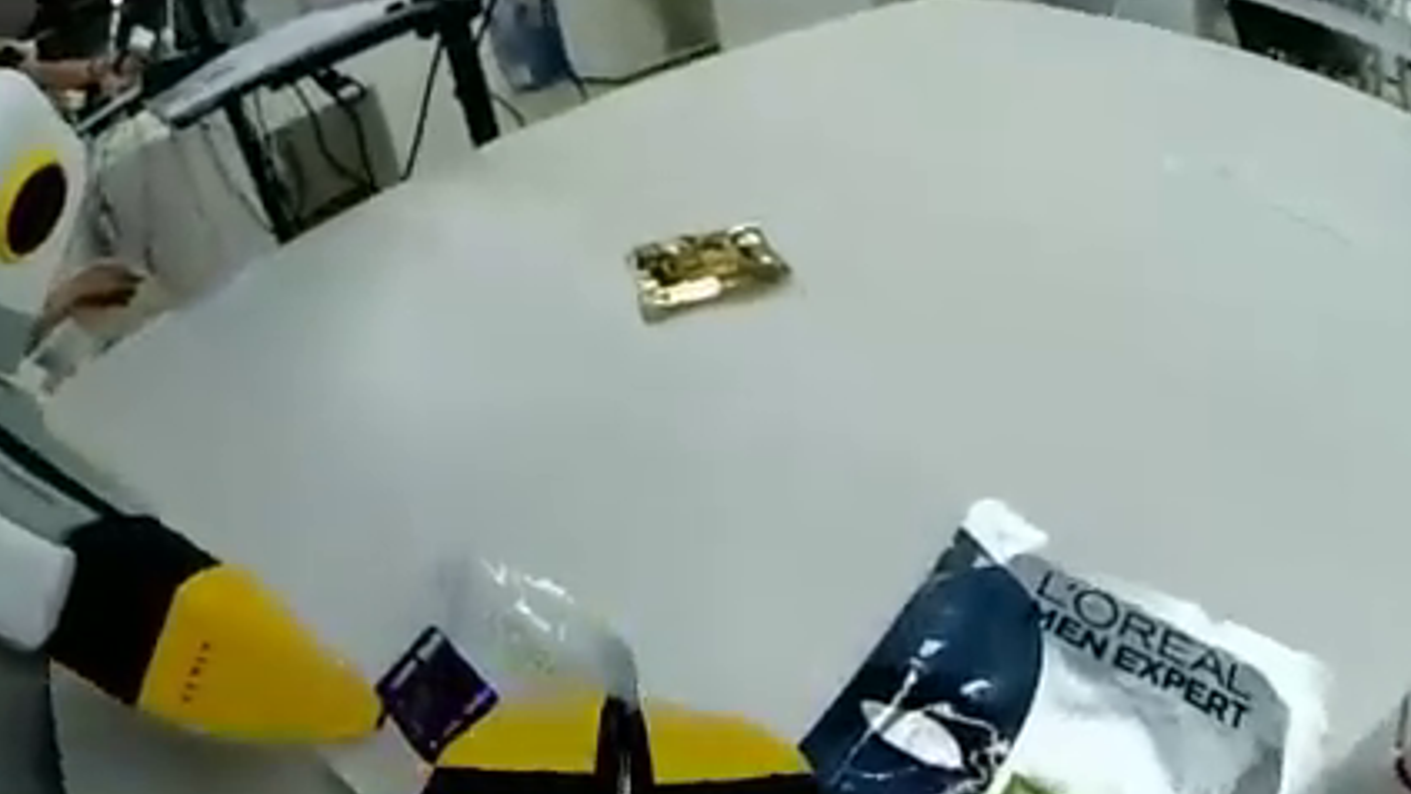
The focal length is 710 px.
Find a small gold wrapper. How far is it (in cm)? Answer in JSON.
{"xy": [692, 271], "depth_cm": 30.1}
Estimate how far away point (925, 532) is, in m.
0.173
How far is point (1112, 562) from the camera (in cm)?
14.8
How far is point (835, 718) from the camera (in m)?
0.136
